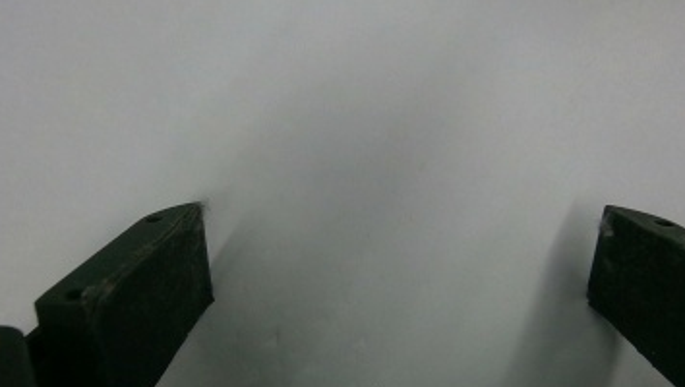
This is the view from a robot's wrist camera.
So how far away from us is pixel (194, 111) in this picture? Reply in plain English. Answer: Depth: 116 mm.
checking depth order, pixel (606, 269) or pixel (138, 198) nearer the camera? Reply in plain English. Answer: Looks like pixel (606, 269).
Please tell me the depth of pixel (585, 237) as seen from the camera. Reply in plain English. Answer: Roughly 99 mm from the viewpoint.
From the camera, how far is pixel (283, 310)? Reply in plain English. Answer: The depth is 97 mm.
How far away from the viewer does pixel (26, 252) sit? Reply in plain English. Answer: Close to 105 mm.
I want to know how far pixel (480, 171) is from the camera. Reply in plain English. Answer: It's about 106 mm away.
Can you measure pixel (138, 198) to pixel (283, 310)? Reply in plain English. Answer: Roughly 47 mm.
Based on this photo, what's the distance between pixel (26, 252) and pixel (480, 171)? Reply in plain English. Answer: Around 114 mm, point to point.
